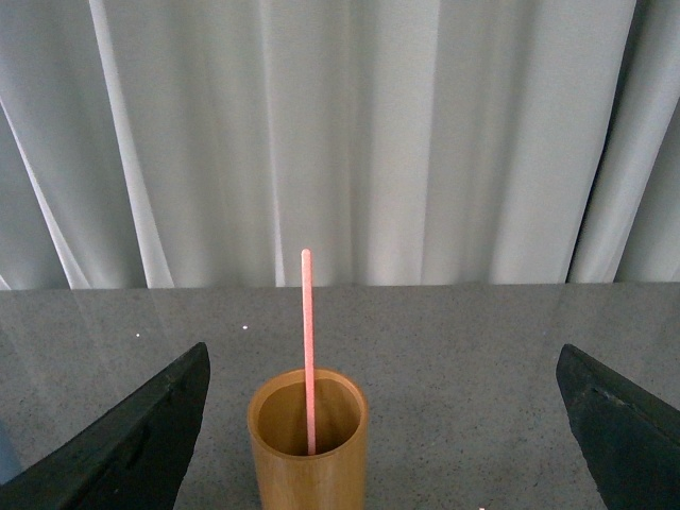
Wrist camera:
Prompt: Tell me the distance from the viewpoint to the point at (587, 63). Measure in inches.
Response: 19.6 in

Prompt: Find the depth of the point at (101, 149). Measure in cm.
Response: 57.6 cm

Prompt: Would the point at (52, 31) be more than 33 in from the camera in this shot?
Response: No

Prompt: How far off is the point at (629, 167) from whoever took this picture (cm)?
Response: 55.8 cm

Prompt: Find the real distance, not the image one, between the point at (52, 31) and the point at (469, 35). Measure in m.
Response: 0.487 m

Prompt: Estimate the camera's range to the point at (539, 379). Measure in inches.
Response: 19.1 in

